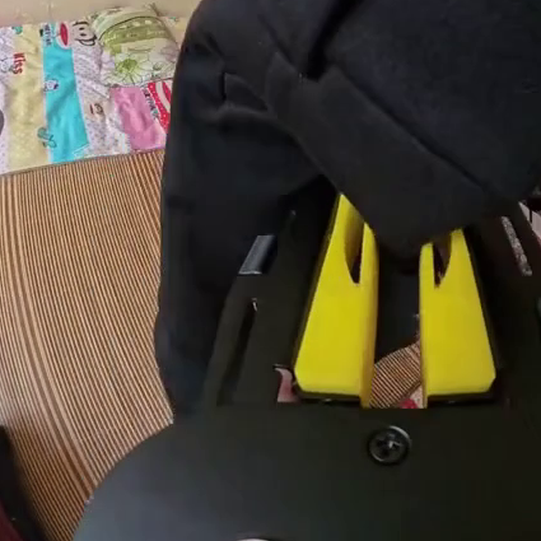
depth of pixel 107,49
It's about 123.1 centimetres away.
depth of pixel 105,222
It's about 95.0 centimetres away.
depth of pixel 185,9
It's about 147.3 centimetres away.
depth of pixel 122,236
It's about 94.4 centimetres away.
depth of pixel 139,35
It's about 125.7 centimetres away.
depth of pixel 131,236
It's about 94.7 centimetres away.
